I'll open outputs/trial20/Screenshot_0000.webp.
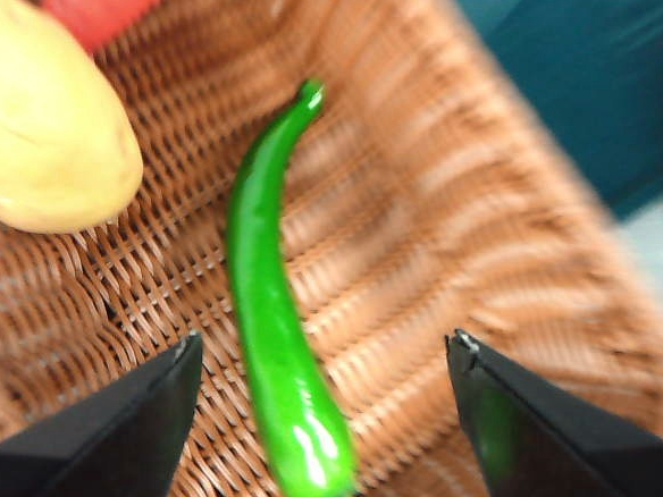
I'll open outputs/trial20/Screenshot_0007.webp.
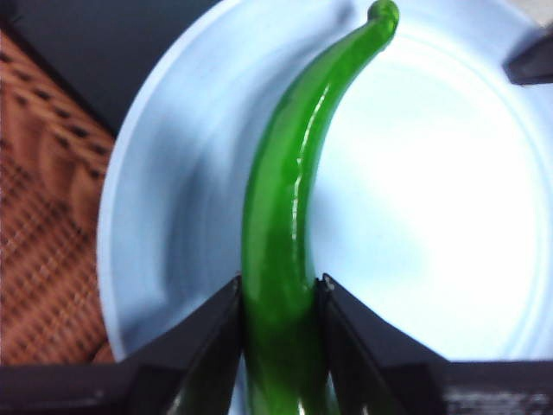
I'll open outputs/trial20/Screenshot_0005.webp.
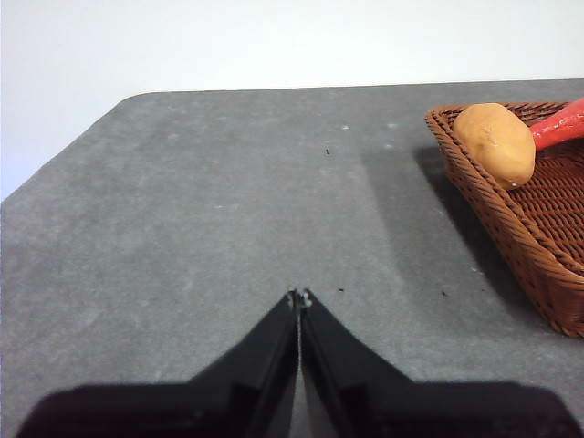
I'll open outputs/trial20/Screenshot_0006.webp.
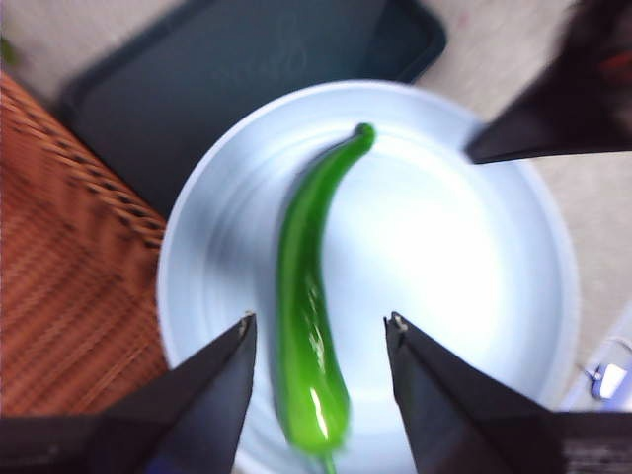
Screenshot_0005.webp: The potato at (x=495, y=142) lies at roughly 0.356 metres from the camera.
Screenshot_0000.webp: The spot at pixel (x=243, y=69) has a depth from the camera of 0.230 metres.
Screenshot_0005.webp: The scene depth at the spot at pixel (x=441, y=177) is 0.437 metres.
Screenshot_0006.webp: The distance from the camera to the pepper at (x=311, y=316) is 0.212 metres.
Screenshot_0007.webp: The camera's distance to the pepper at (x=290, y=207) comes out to 0.105 metres.
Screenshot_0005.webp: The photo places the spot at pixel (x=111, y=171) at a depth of 0.475 metres.
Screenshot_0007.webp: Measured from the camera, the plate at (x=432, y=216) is 0.186 metres away.
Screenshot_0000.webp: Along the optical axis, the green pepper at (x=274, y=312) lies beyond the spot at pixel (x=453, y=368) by 0.059 metres.
